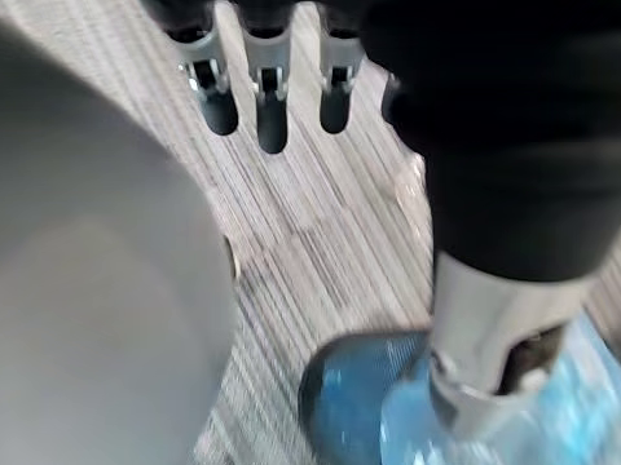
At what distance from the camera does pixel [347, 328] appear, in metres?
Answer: 0.552 m
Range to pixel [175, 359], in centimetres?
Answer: 13.7 cm
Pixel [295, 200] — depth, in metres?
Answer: 0.567 m
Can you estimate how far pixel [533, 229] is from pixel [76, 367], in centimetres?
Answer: 11.2 cm
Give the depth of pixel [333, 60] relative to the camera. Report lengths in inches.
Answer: 5.3 in
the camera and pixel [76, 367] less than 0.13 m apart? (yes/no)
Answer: yes
